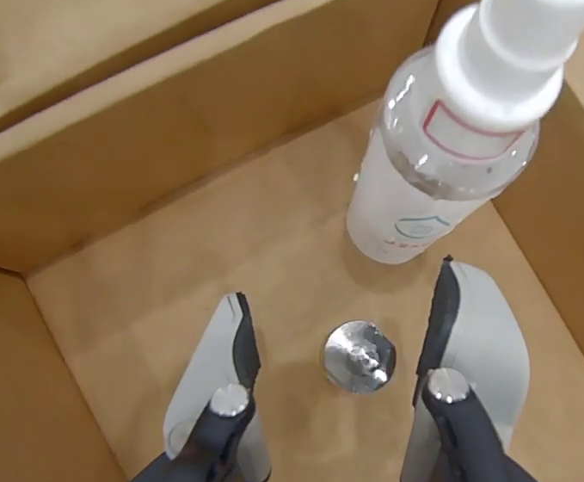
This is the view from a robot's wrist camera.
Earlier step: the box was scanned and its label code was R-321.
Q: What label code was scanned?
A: R-321
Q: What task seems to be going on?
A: The gripper seems to be reaching to pick up a small shiny metallic object.
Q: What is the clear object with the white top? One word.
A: Bottle
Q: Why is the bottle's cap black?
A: The bottle's cap is white, not black.
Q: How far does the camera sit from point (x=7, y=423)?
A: About 13.2 cm.
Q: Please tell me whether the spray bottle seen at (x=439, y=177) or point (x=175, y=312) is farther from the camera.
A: Point (x=175, y=312).
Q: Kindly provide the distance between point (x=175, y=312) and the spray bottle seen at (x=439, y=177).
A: About 13.4 cm.
